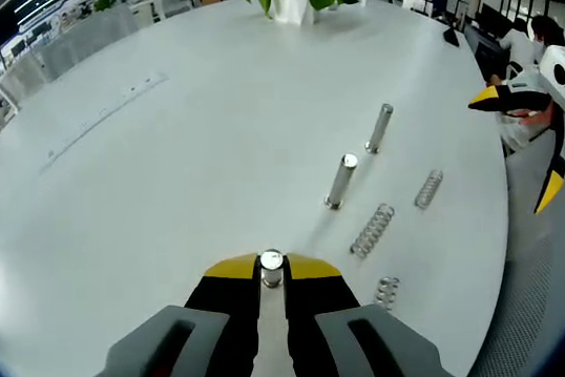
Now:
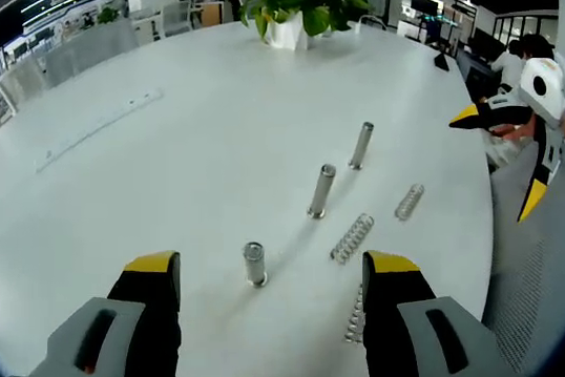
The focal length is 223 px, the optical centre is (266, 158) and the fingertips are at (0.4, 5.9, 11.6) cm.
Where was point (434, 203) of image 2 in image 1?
[452, 190]
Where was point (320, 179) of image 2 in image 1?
[340, 170]
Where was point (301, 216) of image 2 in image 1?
[318, 207]
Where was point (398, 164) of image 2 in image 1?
[416, 147]
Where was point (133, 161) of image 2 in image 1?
[137, 152]
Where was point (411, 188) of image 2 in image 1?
[430, 174]
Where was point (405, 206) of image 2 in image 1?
[425, 194]
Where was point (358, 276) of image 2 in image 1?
[378, 272]
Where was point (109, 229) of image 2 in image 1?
[118, 227]
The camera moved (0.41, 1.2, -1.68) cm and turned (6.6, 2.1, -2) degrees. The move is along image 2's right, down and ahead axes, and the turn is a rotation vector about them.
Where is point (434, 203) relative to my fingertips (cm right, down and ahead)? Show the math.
In image 1: (452, 190)
Lens distortion: noticeable, but triangulation still works here
With the camera's turn undone = (452, 190) rotated by (-6.6, -2.1, 2) degrees = (441, 222)
Parallax in y = 222 - 203 = 19 px
Pixels from centre = 222 - 158 = 64 px
Depth = (focal length × move down - pixels from centre × move ahead) / parallax = (223 × 1.2 - 64 × (-1.68)) / 19 = (267.6 - (-107.52)) / 19 = 375.12 / 19 = 19.7 cm
Right of the camera ≈ 19.2 cm
Down from the camera ≈ 5.1 cm
From the fingertips = (right, down, depth) - fingertips = (19.2, 5.1, 19.7) - (0.4, 5.9, 11.6) = (18.8, -0.8, 8.1) cm
Would closing now pinch that exact spot? no
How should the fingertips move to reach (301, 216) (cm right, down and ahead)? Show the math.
In image 1: (318, 207)
Lens distortion: small
With the camera's turn undone = (318, 207) rotated by (-6.6, -2.1, 2) degrees = (309, 236)
Parallax in y = 236 - 216 = 20 px
Pixels from centre = 236 - 158 = 78 px
Depth = (focal length × move down - pixels from centre × move ahead) / parallax = (223 × 1.2 - 78 × (-1.68)) / 20 = (267.6 - (-131.04)) / 20 = 398.64 / 20 = 19.9 cm
Right of the camera ≈ 3.3 cm
Down from the camera ≈ 5.4 cm
From the fingertips = (right, down, depth) - fingertips = (3.3, 5.4, 19.9) - (0.4, 5.9, 11.6) = (2.9, -0.5, 8.3) cm
Would closing now pinch that exact spot? no
